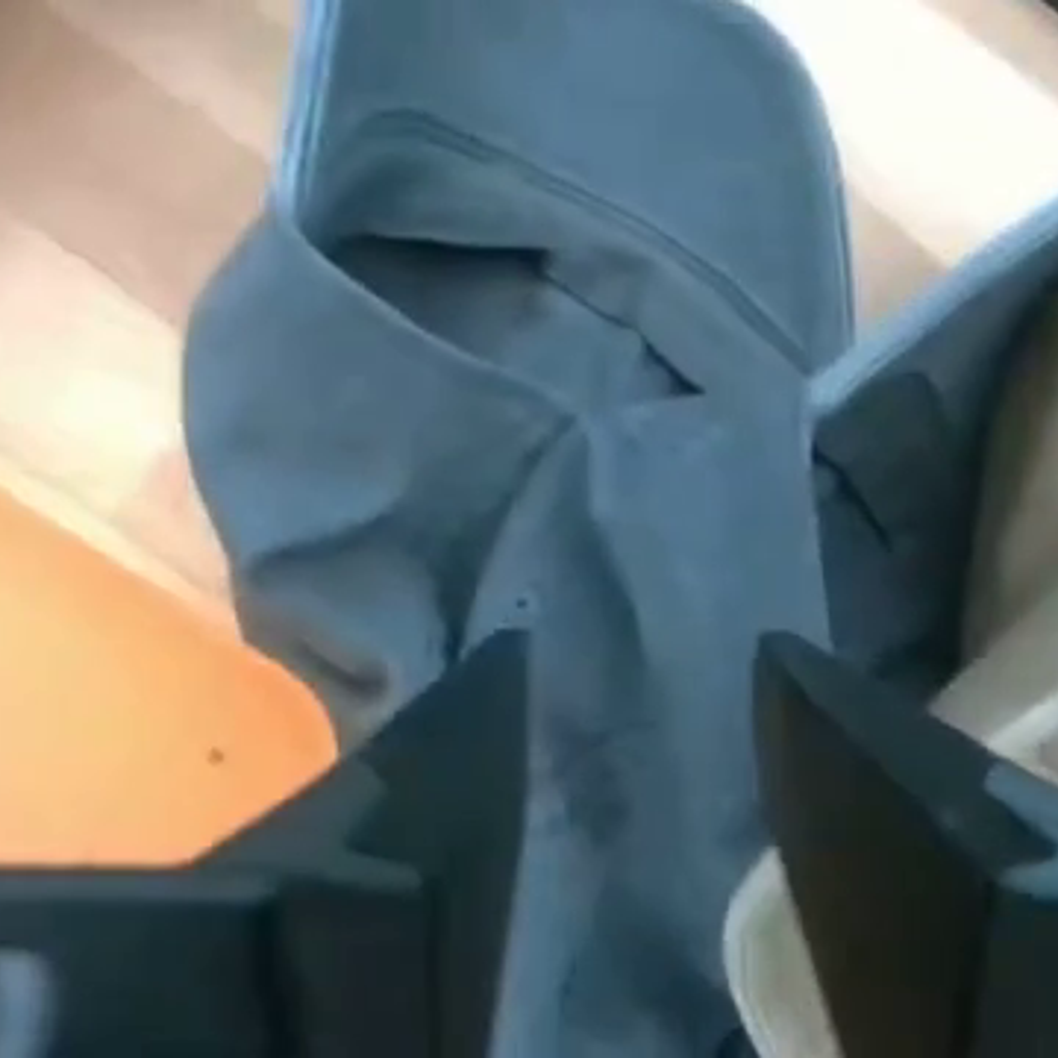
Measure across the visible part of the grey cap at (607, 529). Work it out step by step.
True span ≈ 10.7 cm
Endpoints: (218, 529), (818, 529)
Apparent span = 818 - 218 = 600 px
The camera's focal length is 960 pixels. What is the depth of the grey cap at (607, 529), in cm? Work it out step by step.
Distance from the camera = focal length · true span / apparent span = 960 · 10.7 / 600 = 17.1 cm
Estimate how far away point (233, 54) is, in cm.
24.3
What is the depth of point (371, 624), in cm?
17.8
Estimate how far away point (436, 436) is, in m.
0.17
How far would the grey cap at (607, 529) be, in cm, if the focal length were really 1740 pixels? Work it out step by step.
Distance from the camera = focal length · true span / apparent span = 1740 · 10.7 / 600 = 31.0 cm
